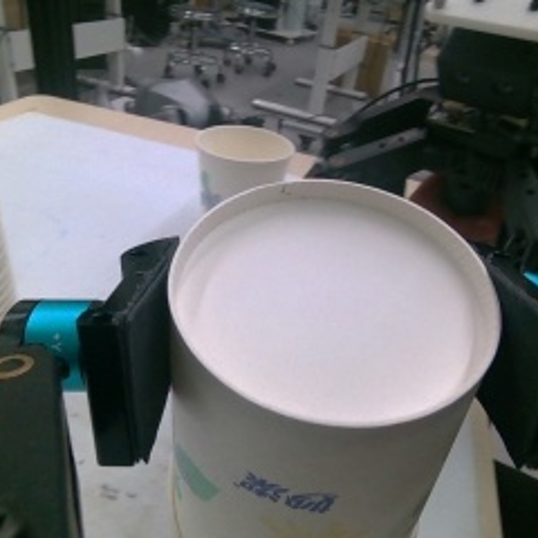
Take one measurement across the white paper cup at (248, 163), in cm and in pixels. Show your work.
Actual size ≈ 6.2 cm
Edges: (200, 168), (287, 160)
Apparent size = √((287 - 200)² + (168 - 160)²) = 87 px
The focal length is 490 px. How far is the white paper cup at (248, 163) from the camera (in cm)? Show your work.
Distance = focal length · actual size / apparent size = 490 · 6.2 / 87 = 34.9 cm
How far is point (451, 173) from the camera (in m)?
0.23
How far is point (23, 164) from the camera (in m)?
0.46
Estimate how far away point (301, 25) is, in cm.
413.6
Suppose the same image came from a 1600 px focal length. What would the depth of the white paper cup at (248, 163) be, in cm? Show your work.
Distance = focal length · actual size / apparent size = 1600 · 6.2 / 87 = 114.0 cm
